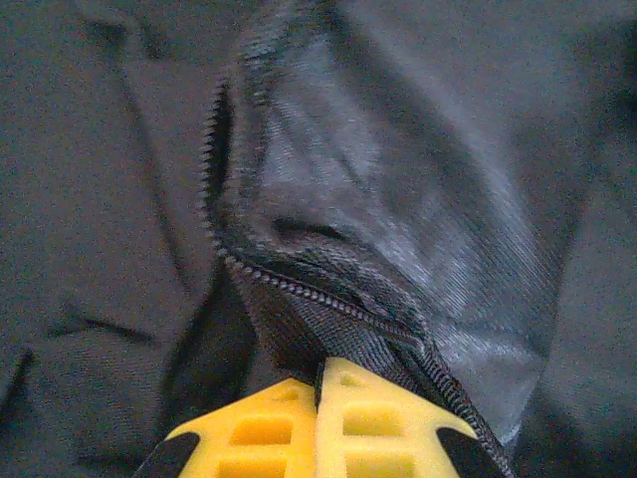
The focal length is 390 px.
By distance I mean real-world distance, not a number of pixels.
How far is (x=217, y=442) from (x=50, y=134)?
0.730ft

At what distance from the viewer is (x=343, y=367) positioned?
8.2 cm

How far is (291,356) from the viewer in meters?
0.09

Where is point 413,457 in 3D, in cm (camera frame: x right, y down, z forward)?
(1.5, 3.2, 5.7)

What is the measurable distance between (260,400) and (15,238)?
203mm

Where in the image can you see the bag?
[418,169]

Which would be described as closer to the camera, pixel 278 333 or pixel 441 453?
pixel 441 453

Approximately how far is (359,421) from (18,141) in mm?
244

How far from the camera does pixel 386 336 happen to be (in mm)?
88

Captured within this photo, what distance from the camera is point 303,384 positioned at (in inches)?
3.19

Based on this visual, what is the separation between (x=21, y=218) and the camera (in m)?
0.21

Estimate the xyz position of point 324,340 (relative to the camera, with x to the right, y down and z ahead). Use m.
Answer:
(0.003, 0.022, 0.087)

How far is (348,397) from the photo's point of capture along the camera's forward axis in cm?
7.3

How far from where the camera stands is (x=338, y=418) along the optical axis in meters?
0.07

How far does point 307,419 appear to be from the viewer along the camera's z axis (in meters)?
0.07

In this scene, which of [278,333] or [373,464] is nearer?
[373,464]
